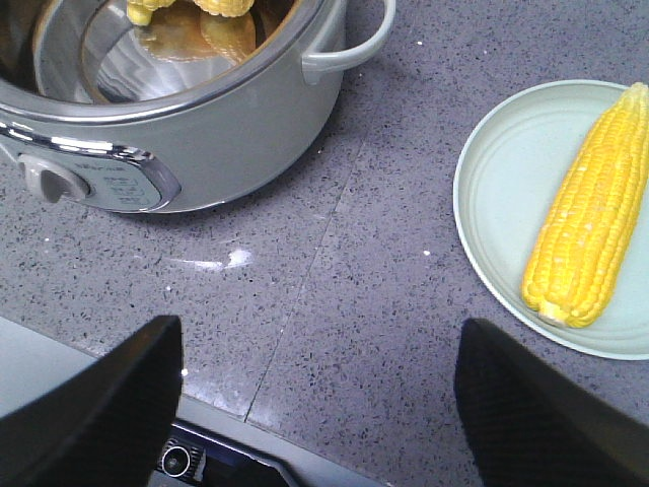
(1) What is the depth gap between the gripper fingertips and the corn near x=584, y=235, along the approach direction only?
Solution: That'd be 185 millimetres.
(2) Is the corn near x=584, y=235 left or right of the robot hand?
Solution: I'd say right.
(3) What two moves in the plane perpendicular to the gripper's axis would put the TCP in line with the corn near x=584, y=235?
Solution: You'd move 157 millimetres right and 44 millimetres down.
